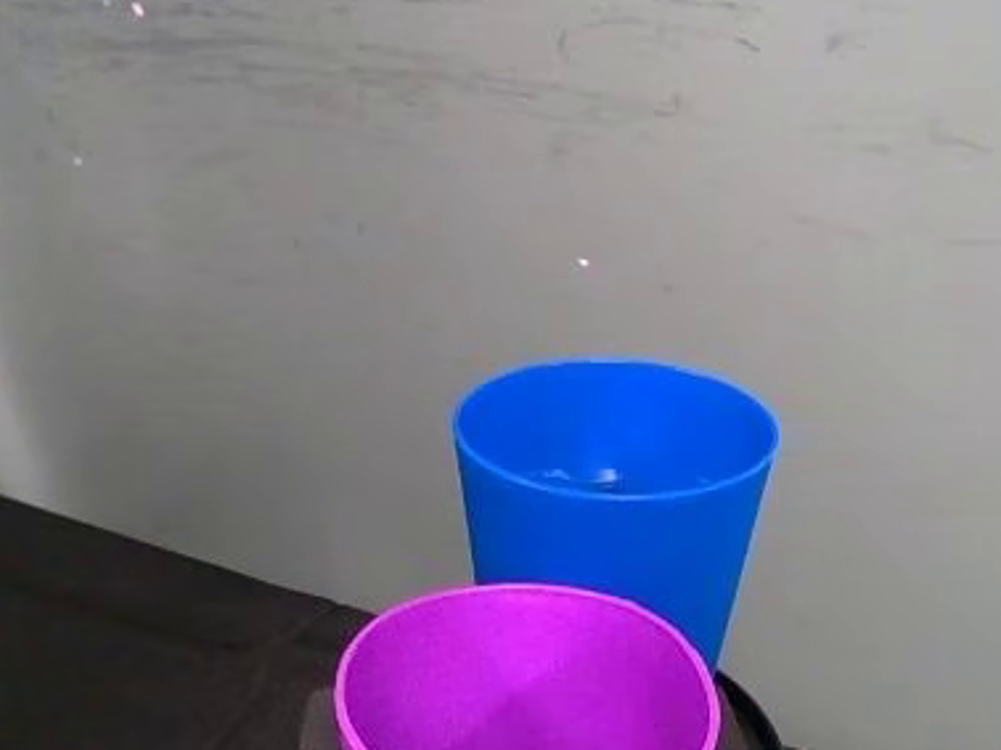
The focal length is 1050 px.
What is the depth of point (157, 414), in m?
0.90
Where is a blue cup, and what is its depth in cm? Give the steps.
Location: (620, 523)
Edge pixels: (455, 449), (751, 530)
Size in pixels = √((751 - 455)² + (530 - 449)²) = 307 px
Physical size ≈ 5.8 cm
Depth = focal length · physical size / size in pixels = 1050 · 5.8 / 307 = 19.8 cm
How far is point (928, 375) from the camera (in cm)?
57.8
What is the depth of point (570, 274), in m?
0.65
